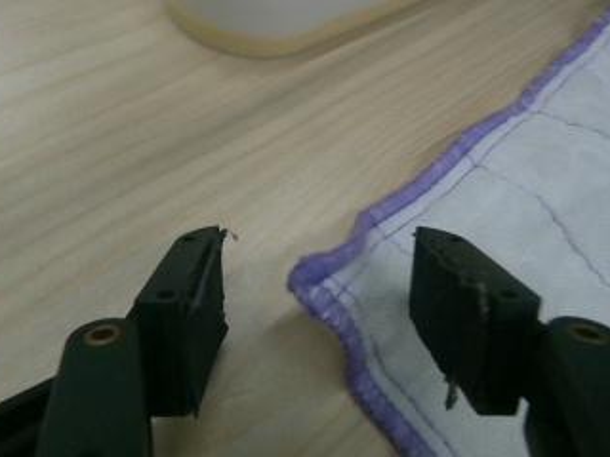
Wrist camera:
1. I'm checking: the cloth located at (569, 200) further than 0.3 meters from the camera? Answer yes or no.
No.
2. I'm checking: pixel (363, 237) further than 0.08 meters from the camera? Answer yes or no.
Yes.
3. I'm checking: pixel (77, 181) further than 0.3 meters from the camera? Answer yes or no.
No.
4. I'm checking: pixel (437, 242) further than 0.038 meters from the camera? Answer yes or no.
Yes.
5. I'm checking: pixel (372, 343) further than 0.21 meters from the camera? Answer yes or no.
No.
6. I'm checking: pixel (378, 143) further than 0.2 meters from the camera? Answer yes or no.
No.
